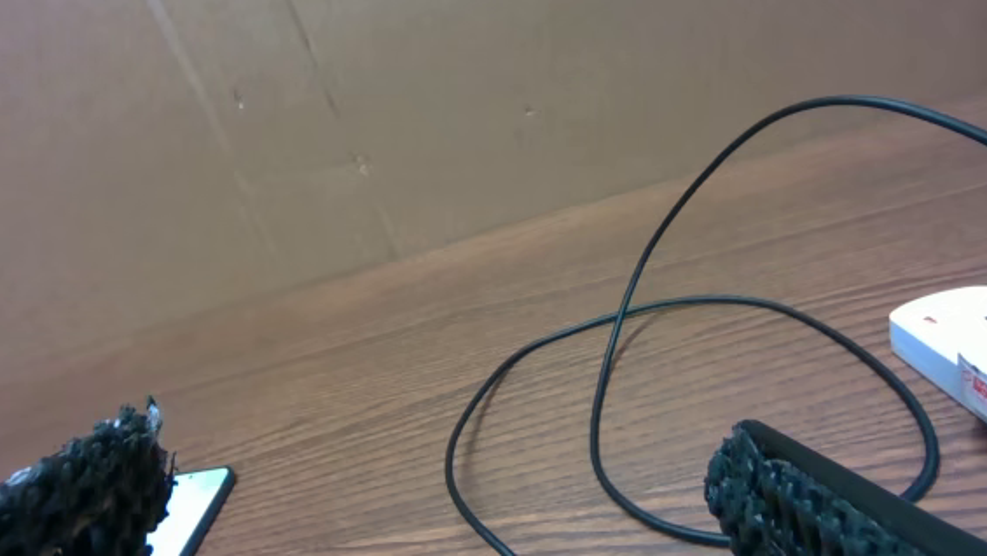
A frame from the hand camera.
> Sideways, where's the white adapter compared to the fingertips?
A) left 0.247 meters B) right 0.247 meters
B
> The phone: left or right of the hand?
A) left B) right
A
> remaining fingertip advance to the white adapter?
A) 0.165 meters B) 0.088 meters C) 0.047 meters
A
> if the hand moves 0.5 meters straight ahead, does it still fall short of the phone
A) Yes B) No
B
